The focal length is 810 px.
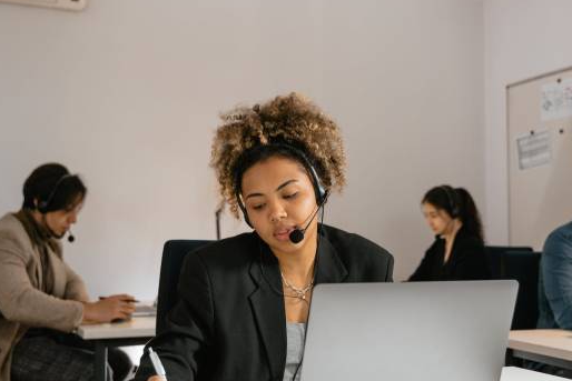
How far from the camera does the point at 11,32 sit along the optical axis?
429 centimetres

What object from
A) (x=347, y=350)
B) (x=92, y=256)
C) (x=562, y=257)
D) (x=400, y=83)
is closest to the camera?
(x=347, y=350)

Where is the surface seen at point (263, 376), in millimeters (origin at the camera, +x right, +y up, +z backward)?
(-45, -371, -1644)

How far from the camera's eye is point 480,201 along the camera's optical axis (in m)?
5.34

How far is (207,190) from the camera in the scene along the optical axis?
4618 millimetres

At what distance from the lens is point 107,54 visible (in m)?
4.45

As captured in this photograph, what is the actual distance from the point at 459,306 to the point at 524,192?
3.99m

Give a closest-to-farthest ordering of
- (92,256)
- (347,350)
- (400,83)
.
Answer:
1. (347,350)
2. (92,256)
3. (400,83)

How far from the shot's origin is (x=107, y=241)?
14.5ft

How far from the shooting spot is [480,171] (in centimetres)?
536

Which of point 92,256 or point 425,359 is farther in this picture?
point 92,256

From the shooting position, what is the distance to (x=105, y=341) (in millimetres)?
2743

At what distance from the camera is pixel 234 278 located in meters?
1.65

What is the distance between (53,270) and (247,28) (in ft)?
6.85

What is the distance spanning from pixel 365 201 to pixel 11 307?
2.63 meters

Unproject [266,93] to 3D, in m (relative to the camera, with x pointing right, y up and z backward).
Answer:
(-0.12, 0.58, -4.83)

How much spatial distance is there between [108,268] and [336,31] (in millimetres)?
1979

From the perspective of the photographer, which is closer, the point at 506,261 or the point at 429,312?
the point at 429,312

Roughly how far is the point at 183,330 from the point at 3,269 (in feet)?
5.13

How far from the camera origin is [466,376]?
1231 millimetres

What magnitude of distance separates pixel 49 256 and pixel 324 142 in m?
1.85

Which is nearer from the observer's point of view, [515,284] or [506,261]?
[515,284]

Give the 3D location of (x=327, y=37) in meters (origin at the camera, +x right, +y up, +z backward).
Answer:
(0.26, 0.95, -4.97)
